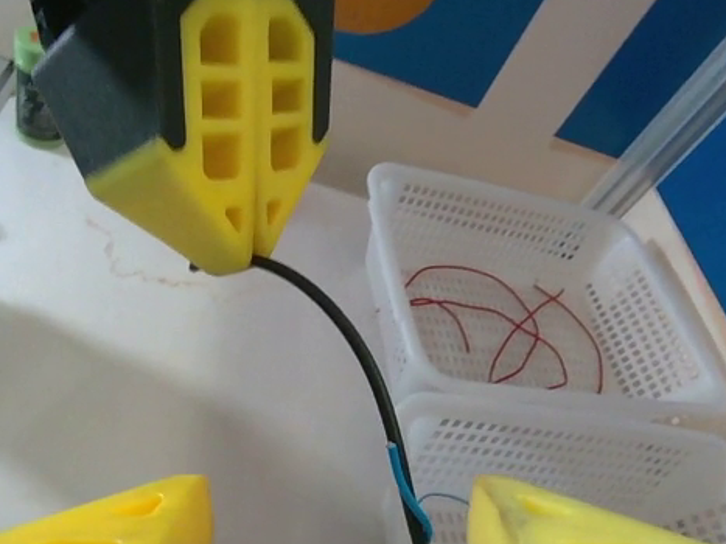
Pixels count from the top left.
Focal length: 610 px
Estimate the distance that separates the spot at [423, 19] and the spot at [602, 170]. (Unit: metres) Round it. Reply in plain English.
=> The 3D distance between the spot at [423, 19] and the spot at [602, 170] comes to 0.32 m.
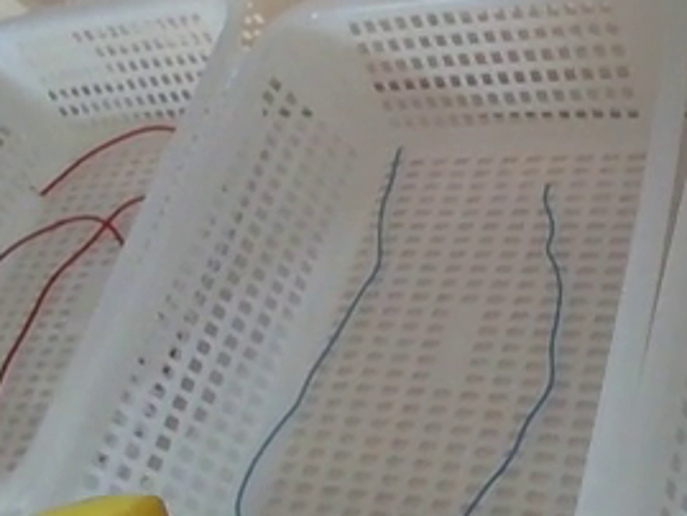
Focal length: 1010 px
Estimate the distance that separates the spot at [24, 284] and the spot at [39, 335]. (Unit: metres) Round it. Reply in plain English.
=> The 3D distance between the spot at [24, 284] and the spot at [39, 335] comes to 0.05 m.
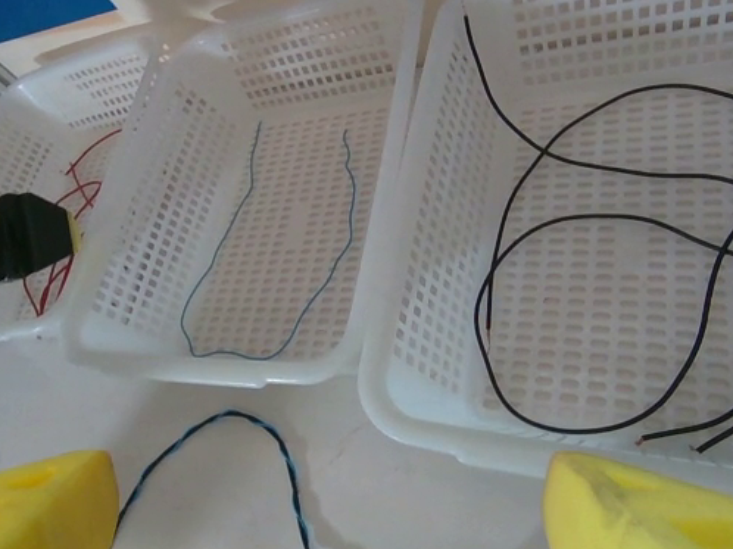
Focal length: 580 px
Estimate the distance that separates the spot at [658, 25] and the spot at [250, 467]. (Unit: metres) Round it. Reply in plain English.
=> The 3D distance between the spot at [658, 25] and the spot at [250, 467] comes to 0.44 m.
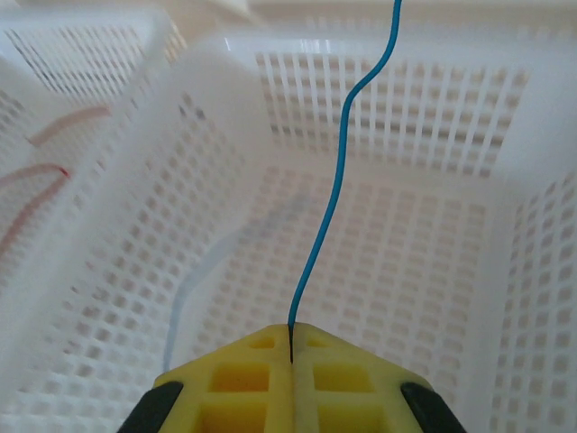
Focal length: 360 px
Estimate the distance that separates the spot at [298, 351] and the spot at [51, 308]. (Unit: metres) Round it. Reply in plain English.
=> The 3D distance between the spot at [298, 351] and the spot at [51, 308] comes to 0.17 m.
